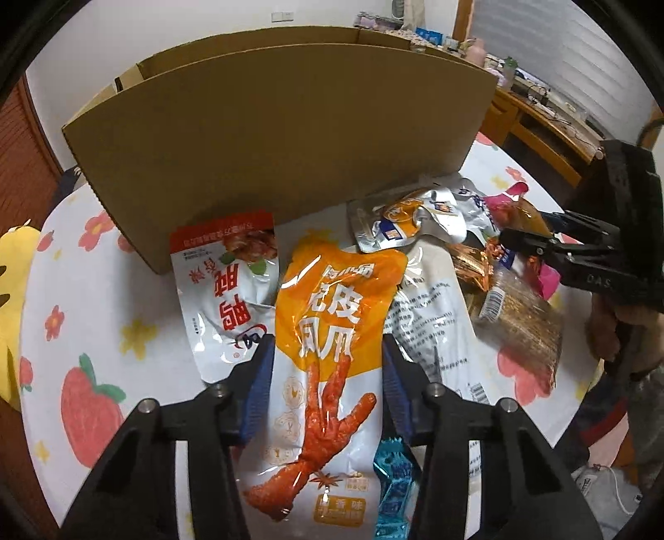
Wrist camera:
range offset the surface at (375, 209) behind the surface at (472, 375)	73 mm
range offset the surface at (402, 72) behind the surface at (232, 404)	42 mm
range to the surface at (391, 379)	91 mm
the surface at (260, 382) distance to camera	84 mm
